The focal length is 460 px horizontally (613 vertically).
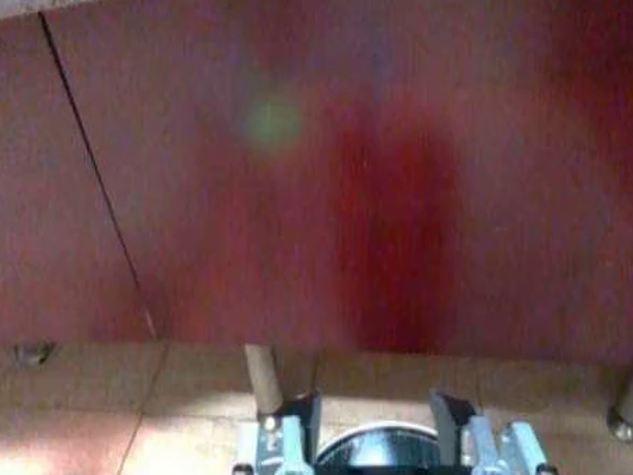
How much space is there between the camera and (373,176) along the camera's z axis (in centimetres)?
48.5

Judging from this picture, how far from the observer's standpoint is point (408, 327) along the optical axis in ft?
1.906

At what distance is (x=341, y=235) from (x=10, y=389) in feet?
2.564

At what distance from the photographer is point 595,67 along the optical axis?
0.399 meters

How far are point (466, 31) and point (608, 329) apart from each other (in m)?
0.351

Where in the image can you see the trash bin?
(380,450)

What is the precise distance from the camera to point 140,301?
2.040ft

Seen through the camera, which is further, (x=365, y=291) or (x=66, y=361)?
(x=66, y=361)

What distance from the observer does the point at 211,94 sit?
46.8 cm

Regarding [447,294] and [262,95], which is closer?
[262,95]

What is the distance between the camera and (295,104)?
0.460m

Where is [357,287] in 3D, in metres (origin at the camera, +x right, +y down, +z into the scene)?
(0.051, 0.047, 0.563)

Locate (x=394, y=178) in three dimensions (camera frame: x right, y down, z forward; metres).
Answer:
(0.084, -0.047, 0.482)

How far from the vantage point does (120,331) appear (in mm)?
654

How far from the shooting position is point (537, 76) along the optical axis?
41.0 centimetres

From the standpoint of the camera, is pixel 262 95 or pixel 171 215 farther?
pixel 171 215

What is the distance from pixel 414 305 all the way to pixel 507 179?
167mm

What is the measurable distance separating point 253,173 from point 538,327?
37.9 centimetres
